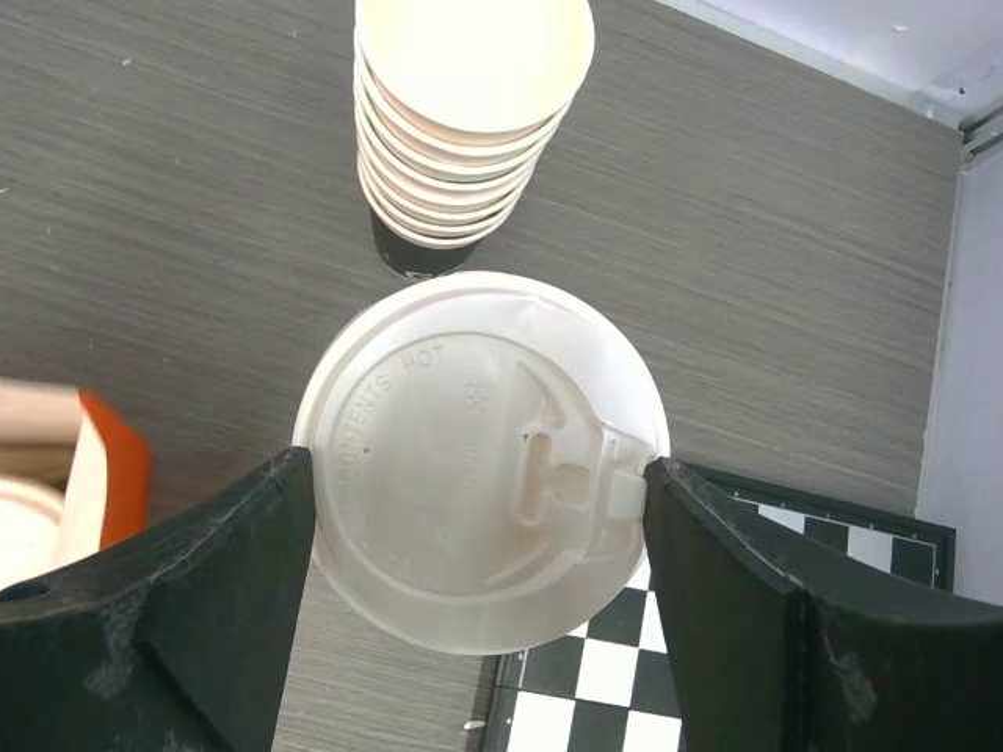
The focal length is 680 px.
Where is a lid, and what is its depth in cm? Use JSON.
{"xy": [480, 426], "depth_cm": 14.7}
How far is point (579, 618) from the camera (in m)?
0.147
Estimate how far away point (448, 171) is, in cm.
27.8
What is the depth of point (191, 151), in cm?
44.3
